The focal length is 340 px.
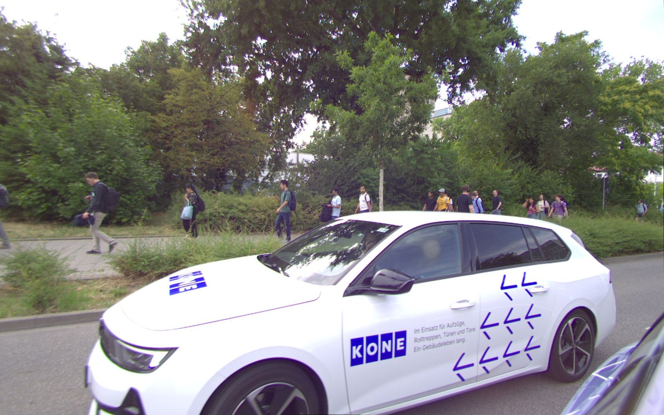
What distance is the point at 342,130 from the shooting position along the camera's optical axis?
727 centimetres

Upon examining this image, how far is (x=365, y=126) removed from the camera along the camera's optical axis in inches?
250

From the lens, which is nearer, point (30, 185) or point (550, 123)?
point (30, 185)

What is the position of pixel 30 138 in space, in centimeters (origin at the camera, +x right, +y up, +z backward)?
(-964, 204, -1114)

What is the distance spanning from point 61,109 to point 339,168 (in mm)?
10341

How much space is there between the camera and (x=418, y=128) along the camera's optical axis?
719 centimetres

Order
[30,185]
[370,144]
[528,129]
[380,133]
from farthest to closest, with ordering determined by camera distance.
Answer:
[528,129], [30,185], [370,144], [380,133]

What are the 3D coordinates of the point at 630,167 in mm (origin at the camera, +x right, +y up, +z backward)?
(21843, 2490, -24766)

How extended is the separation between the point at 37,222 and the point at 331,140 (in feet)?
39.3

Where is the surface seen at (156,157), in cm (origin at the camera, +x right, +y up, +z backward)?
(-976, 255, -1959)

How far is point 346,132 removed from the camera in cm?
730

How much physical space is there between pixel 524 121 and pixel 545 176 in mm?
3537

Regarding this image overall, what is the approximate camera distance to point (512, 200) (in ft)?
57.4

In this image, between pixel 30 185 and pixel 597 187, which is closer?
pixel 30 185

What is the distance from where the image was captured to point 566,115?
20568mm

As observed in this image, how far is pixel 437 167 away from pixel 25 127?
16.2 metres

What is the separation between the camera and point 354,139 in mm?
7524

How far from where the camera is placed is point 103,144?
12.4 meters

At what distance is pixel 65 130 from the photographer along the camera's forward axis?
1183cm

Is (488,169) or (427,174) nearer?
(427,174)

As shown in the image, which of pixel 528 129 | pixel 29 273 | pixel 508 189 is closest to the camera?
pixel 29 273

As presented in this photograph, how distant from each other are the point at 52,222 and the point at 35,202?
87 cm

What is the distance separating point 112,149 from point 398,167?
1124 centimetres
